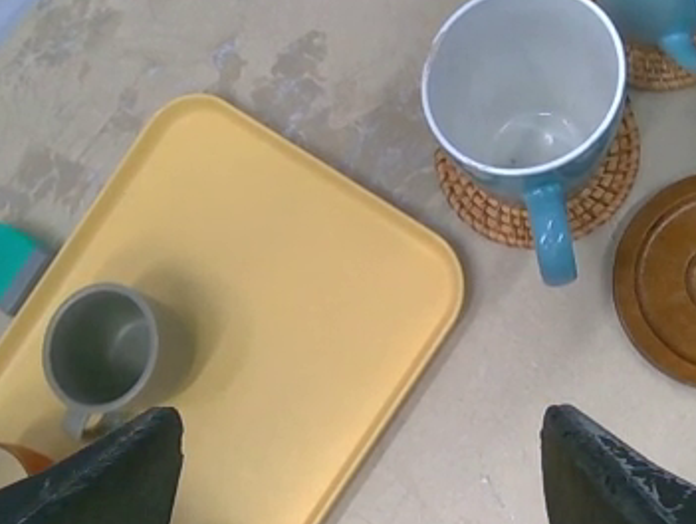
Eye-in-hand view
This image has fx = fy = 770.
<question>closer one? the spot at pixel (581, 505) / the spot at pixel (401, 102)</question>
<answer>spot at pixel (581, 505)</answer>
<question>How far away does the spot at pixel (466, 171) sit from the point where this was shot in cm?</question>
<answer>32.5</answer>
<question>What's the z-distance of the spot at pixel (187, 137) from the camera in cm?</question>
<answer>47.3</answer>
